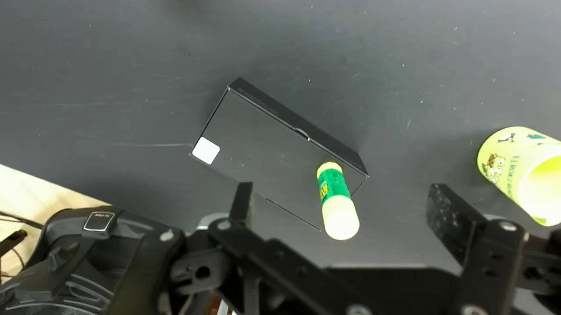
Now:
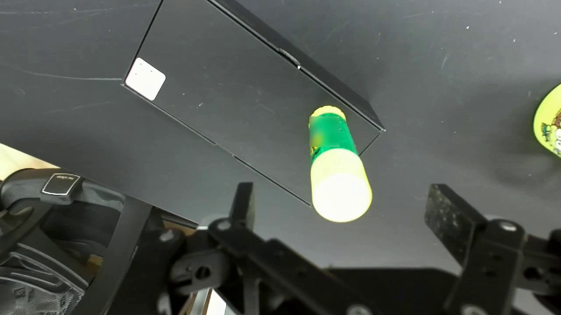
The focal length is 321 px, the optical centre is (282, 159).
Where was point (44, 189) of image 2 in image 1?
[85, 226]
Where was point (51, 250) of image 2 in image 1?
[98, 279]
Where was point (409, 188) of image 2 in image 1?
[392, 214]
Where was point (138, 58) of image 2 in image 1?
[202, 137]
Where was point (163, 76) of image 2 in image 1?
[218, 148]
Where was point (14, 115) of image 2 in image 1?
[95, 172]
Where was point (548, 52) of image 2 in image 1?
[478, 116]
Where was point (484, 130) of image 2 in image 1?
[443, 169]
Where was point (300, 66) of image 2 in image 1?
[309, 138]
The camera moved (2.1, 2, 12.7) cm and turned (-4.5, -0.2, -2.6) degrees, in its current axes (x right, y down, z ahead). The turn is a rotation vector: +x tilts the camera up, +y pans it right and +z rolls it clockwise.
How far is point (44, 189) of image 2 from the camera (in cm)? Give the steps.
Same point in image 1: (85, 226)
Lens distortion: small
Corrected for the turn = (85, 226) rotated by (4.5, 0.2, 2.6) degrees = (87, 191)
Shift in x = 87 - 44 = 43 px
Pixels from centre = 87 - 282 = -195 px
Depth = (focal length × move right - pixels from centre × move ahead) / shift = (321 × 2.1 - (-195) × 12.7) / 43 = (674.1 - (-2476.5)) / 43 = 3150.6 / 43 = 73.3 cm
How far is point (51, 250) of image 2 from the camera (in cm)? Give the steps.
Same point in image 1: (98, 279)
Lens distortion: small
Corrected for the turn = (98, 279) rotated by (4.5, 0.2, 2.6) degrees = (99, 243)
Shift in x = 99 - 51 = 48 px
Pixels from centre = 99 - 282 = -183 px
Depth = (focal length × move right - pixels from centre × move ahead) / shift = (321 × 2.1 - (-183) × 12.7) / 48 = (674.1 - (-2324.1)) / 48 = 2998.2 / 48 = 62.5 cm
